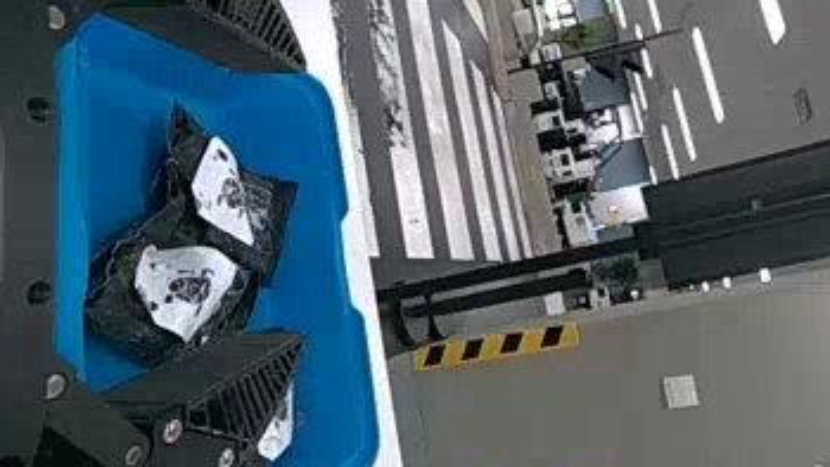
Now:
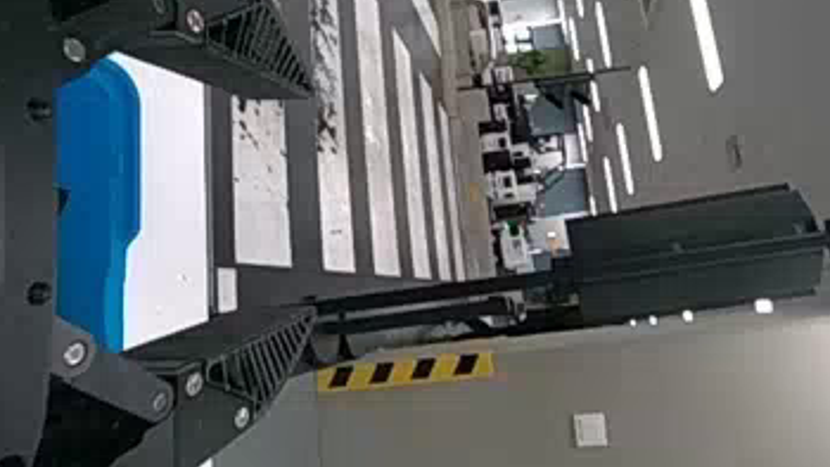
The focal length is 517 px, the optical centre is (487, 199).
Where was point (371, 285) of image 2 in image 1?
[451, 268]
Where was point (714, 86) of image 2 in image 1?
[776, 38]
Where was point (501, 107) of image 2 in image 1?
[552, 86]
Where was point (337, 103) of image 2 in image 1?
[401, 98]
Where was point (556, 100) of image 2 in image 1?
[607, 72]
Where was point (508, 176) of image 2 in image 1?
[565, 154]
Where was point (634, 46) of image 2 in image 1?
[684, 6]
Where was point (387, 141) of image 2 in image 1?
[448, 129]
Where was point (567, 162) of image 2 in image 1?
[623, 134]
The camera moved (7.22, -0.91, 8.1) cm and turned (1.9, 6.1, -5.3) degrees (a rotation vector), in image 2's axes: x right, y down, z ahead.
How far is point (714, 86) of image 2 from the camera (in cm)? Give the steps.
Match in image 1: (776, 38)
Lens distortion: small
Corrected for the turn = (776, 38) rotated by (-1.9, -6.1, 5.3) degrees = (717, 88)
Disparity in x = 717 − 714 = 3 px, too small to triangulate
Depth ≈ 438.6 cm
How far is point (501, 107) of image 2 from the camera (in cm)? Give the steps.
Match in image 1: (552, 86)
Lens distortion: small
Corrected for the turn = (552, 86) rotated by (-1.9, -6.1, 5.3) degrees = (506, 109)
Disparity in x = 506 − 501 = 5 px, too small to triangulate
Depth ≈ 985.4 cm
